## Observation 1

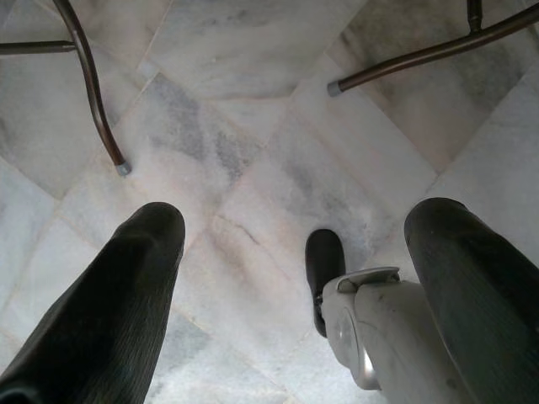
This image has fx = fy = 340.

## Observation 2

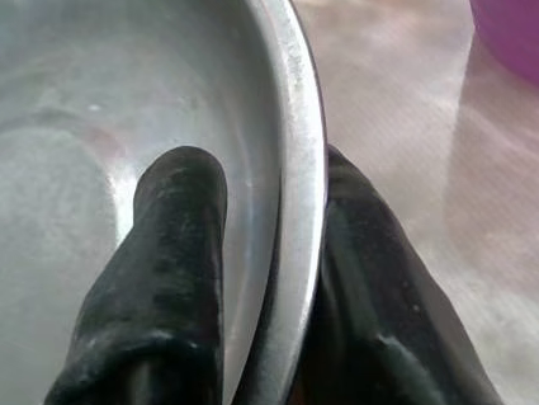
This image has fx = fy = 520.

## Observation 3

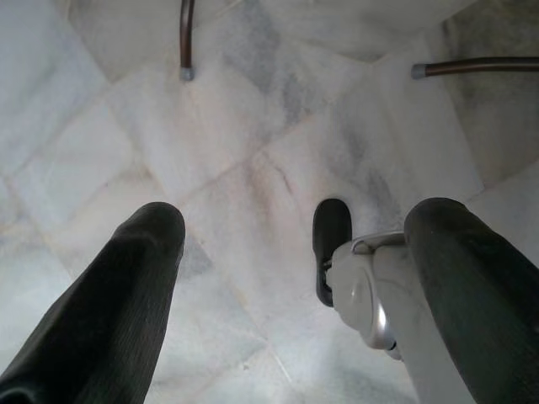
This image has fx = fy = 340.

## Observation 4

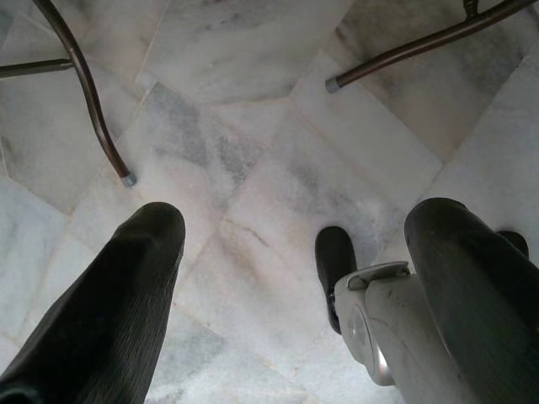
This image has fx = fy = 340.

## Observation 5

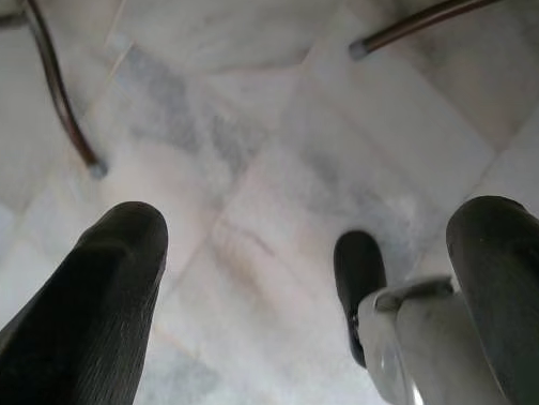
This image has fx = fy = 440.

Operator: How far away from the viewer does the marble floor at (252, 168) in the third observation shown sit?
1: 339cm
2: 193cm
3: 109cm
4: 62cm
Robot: 4: 62cm
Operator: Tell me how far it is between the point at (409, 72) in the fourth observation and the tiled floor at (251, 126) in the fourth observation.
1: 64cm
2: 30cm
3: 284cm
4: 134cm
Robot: 2: 30cm
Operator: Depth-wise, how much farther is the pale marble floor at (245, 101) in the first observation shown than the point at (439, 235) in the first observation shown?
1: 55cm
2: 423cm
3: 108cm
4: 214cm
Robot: 1: 55cm
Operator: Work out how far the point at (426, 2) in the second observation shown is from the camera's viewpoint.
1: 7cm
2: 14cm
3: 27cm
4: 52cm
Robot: 2: 14cm
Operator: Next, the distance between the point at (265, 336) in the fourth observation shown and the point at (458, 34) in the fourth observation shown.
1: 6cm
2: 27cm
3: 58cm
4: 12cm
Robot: 3: 58cm
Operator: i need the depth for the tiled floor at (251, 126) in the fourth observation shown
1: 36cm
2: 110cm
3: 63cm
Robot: 3: 63cm
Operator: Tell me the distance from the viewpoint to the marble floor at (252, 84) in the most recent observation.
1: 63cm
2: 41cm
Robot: 1: 63cm
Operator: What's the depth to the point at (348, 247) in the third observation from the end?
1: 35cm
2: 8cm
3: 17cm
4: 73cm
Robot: 1: 35cm
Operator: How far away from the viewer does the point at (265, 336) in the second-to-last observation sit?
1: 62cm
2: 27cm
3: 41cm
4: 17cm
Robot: 1: 62cm
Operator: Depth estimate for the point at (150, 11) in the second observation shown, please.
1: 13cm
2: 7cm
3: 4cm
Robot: 1: 13cm
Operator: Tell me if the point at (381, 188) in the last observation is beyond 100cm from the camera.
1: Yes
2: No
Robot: 2: No
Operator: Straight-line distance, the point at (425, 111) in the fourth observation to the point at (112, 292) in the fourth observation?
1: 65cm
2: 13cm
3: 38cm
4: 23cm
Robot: 1: 65cm
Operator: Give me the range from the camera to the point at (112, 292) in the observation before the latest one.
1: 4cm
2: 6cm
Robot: 2: 6cm
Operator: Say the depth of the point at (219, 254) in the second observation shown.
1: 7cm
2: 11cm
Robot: 1: 7cm
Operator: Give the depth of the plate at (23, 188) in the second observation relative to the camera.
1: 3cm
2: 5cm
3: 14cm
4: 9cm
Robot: 3: 14cm
